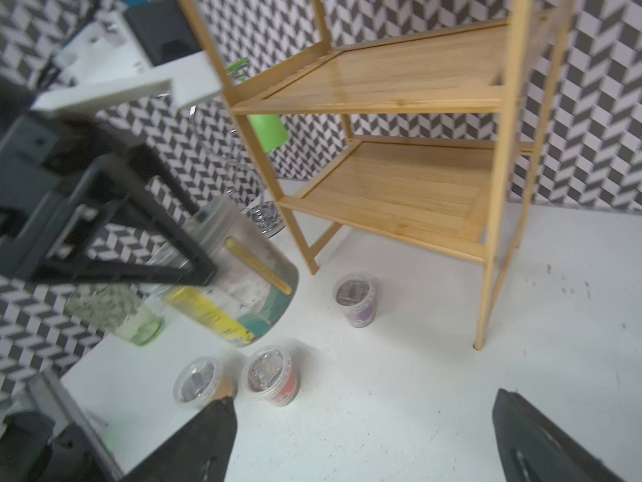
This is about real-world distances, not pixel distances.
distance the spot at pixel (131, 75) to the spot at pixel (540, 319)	494 mm.
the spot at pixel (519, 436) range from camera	69 mm.
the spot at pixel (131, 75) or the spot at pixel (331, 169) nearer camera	The spot at pixel (131, 75).
